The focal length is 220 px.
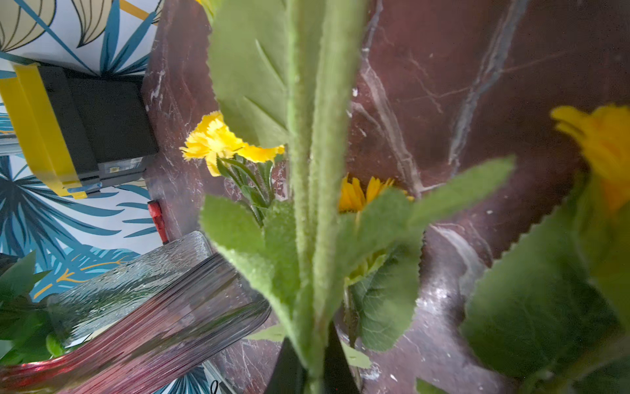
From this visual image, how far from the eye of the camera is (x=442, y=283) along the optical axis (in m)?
0.130

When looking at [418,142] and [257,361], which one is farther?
[257,361]

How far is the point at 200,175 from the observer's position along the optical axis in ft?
1.143

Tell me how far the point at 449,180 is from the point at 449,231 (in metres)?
0.028

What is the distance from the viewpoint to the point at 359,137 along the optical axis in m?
0.143

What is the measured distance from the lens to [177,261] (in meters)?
0.376

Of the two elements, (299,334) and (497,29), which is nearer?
(299,334)

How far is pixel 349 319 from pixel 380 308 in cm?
3.0

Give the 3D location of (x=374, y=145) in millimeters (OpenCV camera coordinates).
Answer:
(40, -28, 137)

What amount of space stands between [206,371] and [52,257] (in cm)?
56.3

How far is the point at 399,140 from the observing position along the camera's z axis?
0.126m

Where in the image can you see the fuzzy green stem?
(314, 205)

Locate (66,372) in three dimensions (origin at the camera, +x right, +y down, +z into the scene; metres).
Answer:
(-0.188, 0.129, 0.171)

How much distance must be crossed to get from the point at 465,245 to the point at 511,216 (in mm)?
24

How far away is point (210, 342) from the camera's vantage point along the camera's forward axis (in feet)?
0.763

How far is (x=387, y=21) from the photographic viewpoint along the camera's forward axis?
0.376 ft

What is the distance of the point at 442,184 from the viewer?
116 millimetres

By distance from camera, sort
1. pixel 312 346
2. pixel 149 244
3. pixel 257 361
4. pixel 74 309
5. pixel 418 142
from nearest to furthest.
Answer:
1. pixel 312 346
2. pixel 418 142
3. pixel 74 309
4. pixel 257 361
5. pixel 149 244
